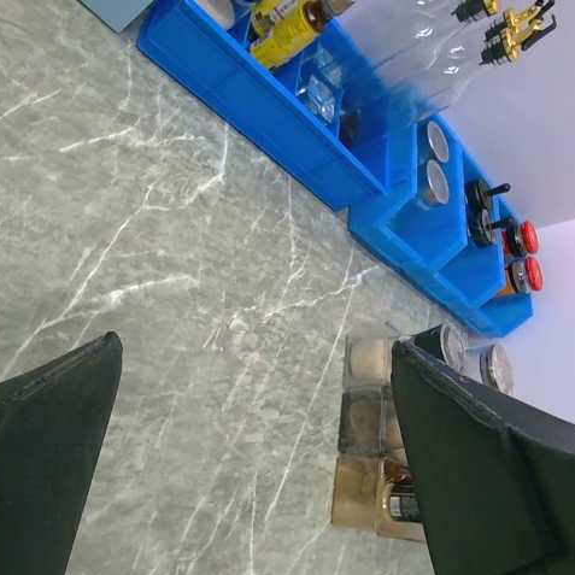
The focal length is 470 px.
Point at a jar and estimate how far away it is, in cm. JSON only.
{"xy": [520, 238], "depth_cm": 88.5}
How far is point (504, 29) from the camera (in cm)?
51.0
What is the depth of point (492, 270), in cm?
80.9
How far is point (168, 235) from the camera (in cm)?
45.2
